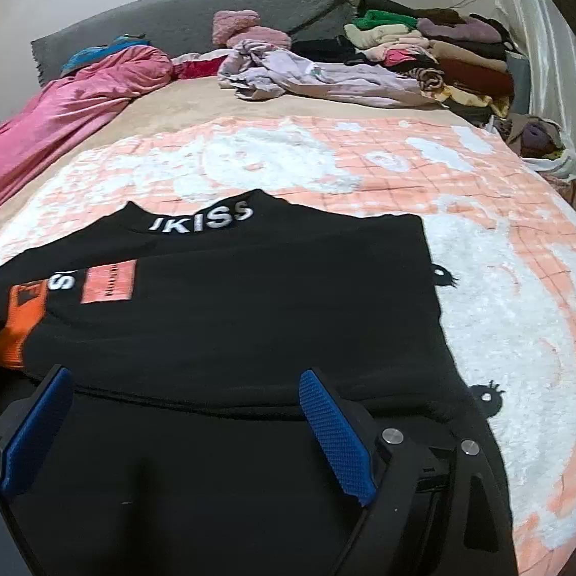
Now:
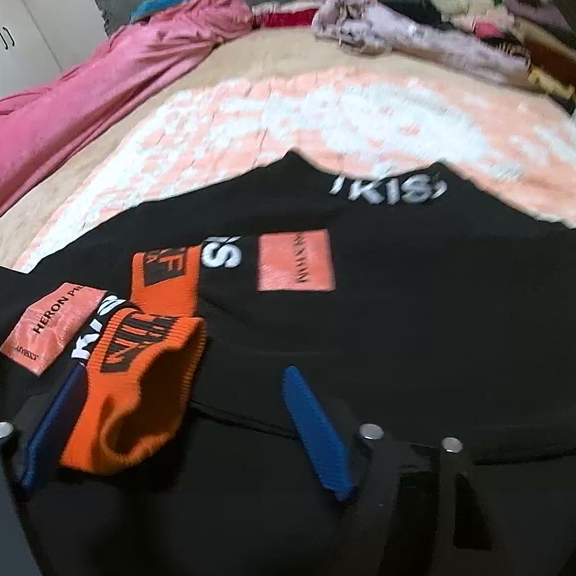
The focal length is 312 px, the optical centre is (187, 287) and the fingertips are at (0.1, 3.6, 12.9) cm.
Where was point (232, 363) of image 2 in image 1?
[62, 349]
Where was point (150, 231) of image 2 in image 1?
[26, 270]
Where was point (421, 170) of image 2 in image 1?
[226, 200]
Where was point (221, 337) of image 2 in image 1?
[55, 334]
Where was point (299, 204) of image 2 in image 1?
[125, 242]
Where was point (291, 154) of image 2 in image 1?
[130, 205]
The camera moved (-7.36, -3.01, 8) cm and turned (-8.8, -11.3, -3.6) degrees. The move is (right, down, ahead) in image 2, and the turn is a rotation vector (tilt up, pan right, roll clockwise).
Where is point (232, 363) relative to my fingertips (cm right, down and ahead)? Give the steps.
Match in image 1: (62, 349)
Lens distortion: too large to triangulate
Depth ≈ 13.8 cm
Right of the camera ≈ 2.1 cm
Down from the camera ≈ 3.5 cm
Offset = (right, down, depth) - fingertips = (2.1, 3.5, 13.8) - (0.1, 3.6, 12.9) = (2.0, -0.1, 0.9) cm
Would closing now pinch that exact spot? maybe
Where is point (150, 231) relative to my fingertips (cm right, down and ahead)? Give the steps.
Match in image 1: (26, 270)
Lens distortion: too large to triangulate
Depth ≈ 22.1 cm
Right of the camera = (x - centre x) × depth / focal length = (150 - 187) × 22.1 / 312 = -2.6 cm
Down from the camera = (y - centre y) × depth / focal length = (231 - 287) × 22.1 / 312 = -4.0 cm
Offset = (right, down, depth) - fingertips = (-2.6, -4.0, 22.1) - (0.1, 3.6, 12.9) = (-2.7, -7.6, 9.2) cm
Would closing now pinch that exact spot? no
